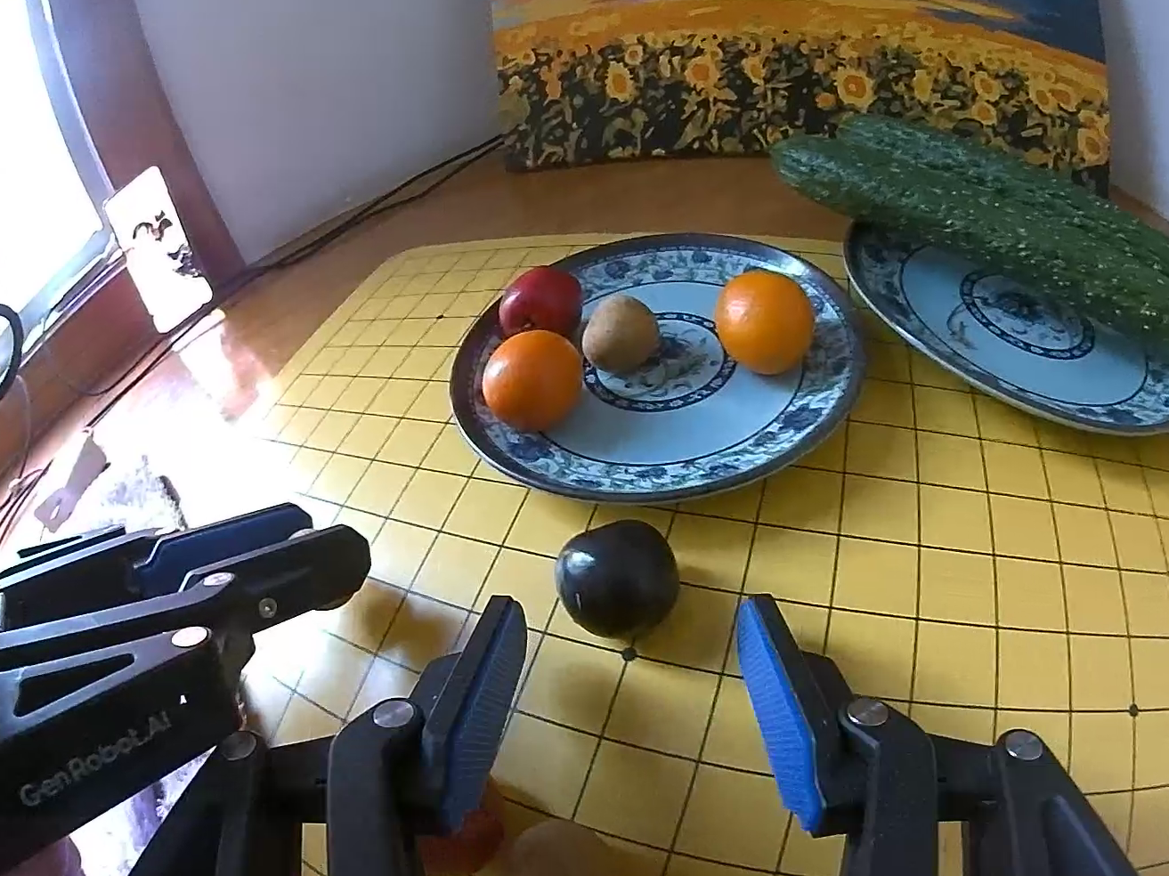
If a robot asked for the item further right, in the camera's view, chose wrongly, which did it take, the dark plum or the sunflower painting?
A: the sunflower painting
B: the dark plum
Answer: B
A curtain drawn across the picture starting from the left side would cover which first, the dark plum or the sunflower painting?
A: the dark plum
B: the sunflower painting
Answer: A
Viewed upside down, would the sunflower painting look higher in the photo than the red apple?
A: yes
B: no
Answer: B
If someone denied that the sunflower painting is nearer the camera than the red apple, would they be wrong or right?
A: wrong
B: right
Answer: B
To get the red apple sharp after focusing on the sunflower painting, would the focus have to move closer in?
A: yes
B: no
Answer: A
